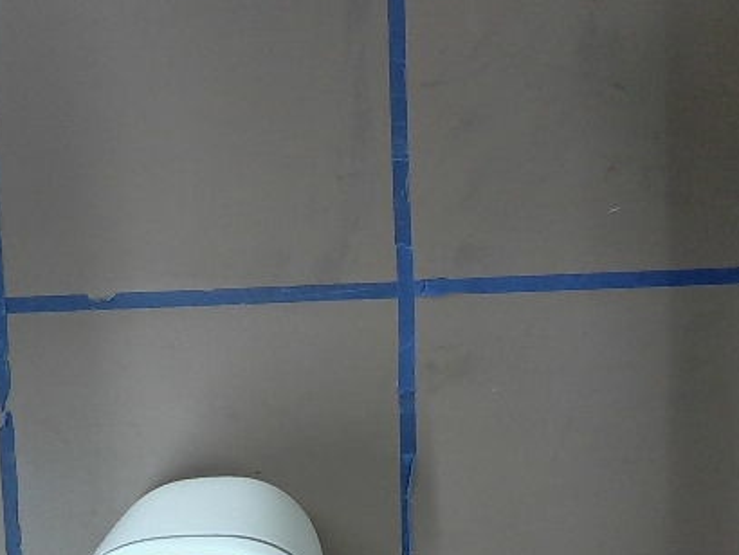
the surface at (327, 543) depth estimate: 50.6 cm.
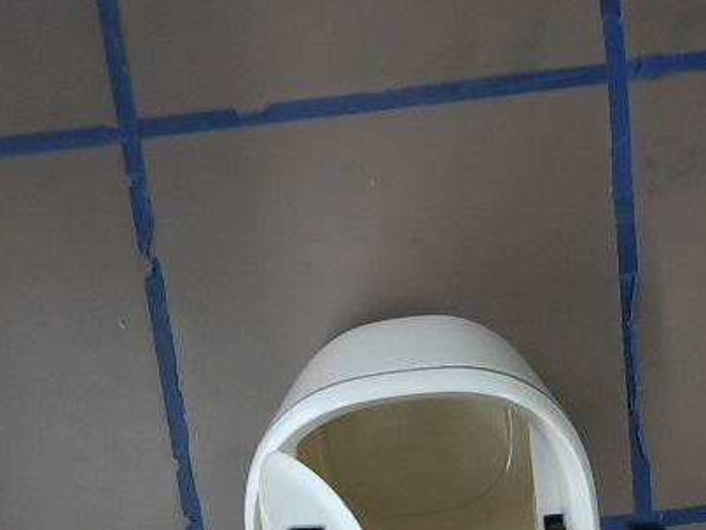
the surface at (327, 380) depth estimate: 32.4 cm.
